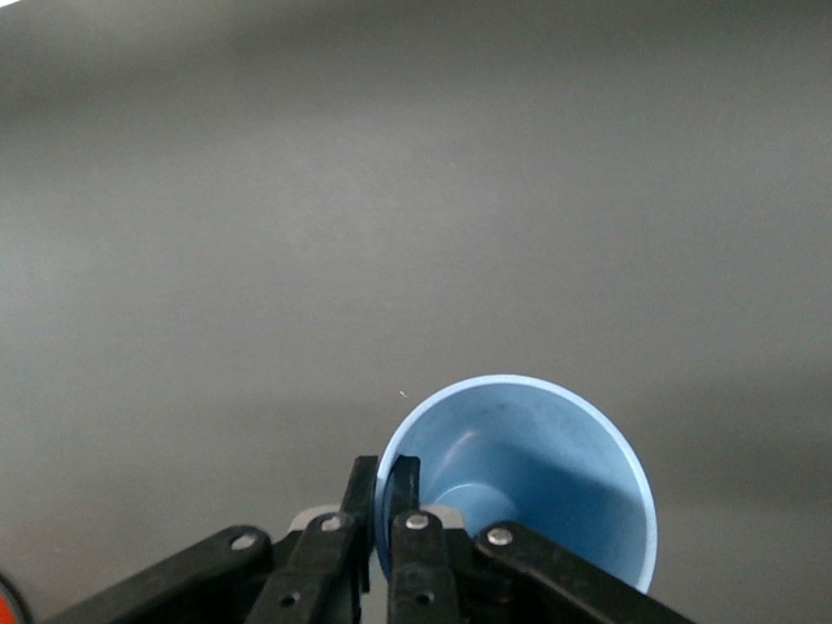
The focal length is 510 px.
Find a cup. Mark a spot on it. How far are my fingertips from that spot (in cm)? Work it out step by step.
Where the fingertips would meet: pixel (388, 508), depth ≈ 16.4 cm
Cup: pixel (527, 475), depth ≈ 20.8 cm
Forward = object depth - fingertip depth = 20.8 - 16.4 = 4.4 cm
Right of the fingertips ≈ 5.5 cm
Down from the fingertips ≈ 0.3 cm
Straight-line distance = √(forward² + right² + down²) = √(4.4² + 5.5² + 0.3²) = 7.0 cm
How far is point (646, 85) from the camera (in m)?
0.393
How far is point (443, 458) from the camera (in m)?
0.205
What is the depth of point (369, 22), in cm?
45.6
